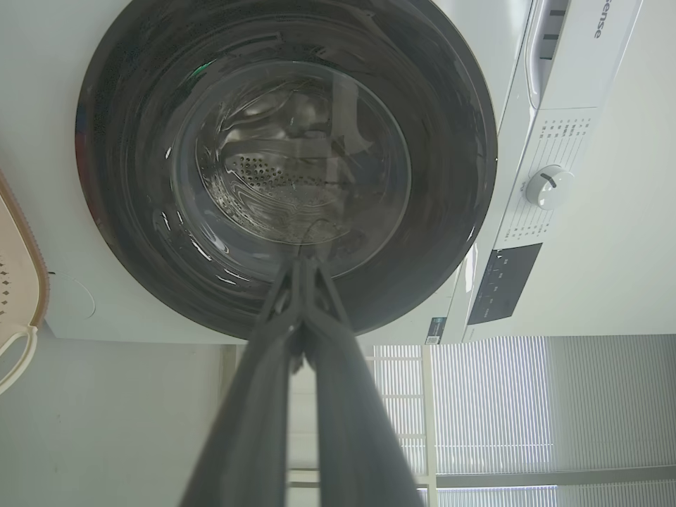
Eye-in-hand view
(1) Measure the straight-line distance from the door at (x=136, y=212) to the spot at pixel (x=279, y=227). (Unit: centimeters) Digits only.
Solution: 19.5
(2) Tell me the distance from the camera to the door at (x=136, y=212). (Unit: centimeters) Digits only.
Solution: 41.3
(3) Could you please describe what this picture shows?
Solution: A gripper is held in front of a white front-loading washing machine with a closed round dark door, with part of a pale basket at the left edge and window blinds at the lower right.
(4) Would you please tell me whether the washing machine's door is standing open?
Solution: No, it looks closed.
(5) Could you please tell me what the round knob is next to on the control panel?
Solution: The knob is next to a dark display panel.
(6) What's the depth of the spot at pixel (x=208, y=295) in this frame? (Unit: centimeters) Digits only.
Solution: 49.3
